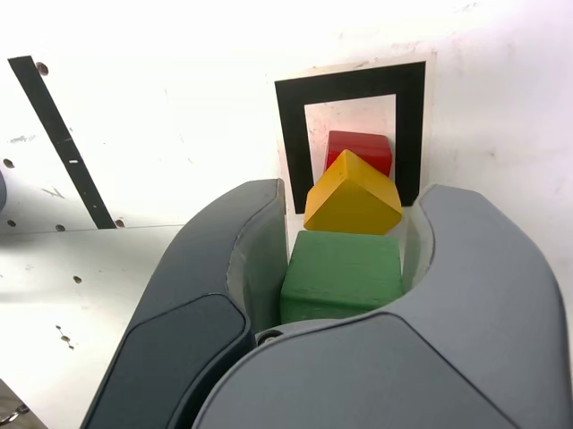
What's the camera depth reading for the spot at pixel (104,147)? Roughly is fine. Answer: 11in
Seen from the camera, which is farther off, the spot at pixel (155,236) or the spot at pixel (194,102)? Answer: The spot at pixel (155,236)
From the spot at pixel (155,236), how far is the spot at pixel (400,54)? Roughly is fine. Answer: 10in
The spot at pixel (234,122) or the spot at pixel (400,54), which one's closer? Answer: The spot at pixel (400,54)
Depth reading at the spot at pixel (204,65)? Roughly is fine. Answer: 9in
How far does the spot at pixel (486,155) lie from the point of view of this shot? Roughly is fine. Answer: 10in
